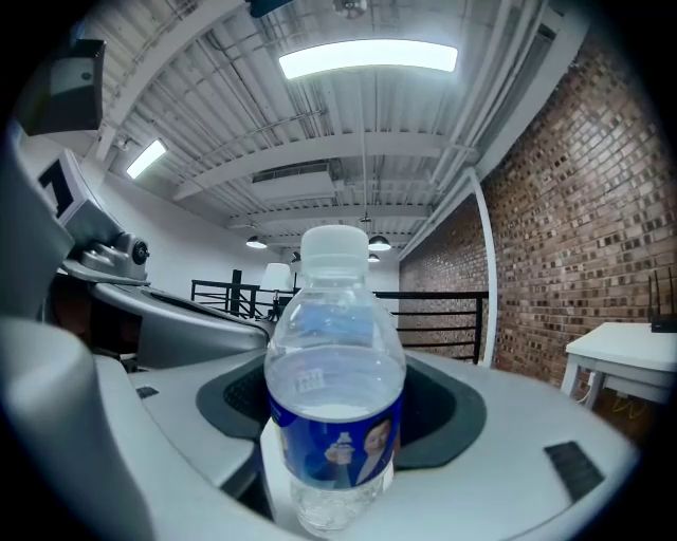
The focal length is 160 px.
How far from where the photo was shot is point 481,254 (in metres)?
1.554

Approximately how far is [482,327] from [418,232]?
255.8cm

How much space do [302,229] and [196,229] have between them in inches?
110.74

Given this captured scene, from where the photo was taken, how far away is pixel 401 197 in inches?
112.32

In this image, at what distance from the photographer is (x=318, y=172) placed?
200.6 cm

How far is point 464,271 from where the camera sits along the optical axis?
190.7 cm

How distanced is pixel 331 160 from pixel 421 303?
10.707 feet

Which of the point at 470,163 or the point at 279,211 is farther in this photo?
the point at 279,211

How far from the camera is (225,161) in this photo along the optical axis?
1.912m

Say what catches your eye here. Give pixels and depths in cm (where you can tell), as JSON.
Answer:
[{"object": "bottle", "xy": [332, 390], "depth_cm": 5.7}, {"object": "blue label", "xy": [330, 449]}]

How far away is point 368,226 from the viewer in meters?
4.260

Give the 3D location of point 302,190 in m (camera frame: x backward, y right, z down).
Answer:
(-2.370, -0.587, -1.272)

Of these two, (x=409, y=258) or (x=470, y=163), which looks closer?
(x=470, y=163)

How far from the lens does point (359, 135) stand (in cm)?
157.0

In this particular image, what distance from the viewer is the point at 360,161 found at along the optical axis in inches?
81.56

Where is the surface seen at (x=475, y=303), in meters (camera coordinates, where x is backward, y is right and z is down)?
(-1.587, 1.671, 0.412)

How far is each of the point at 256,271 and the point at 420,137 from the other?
5.356 meters
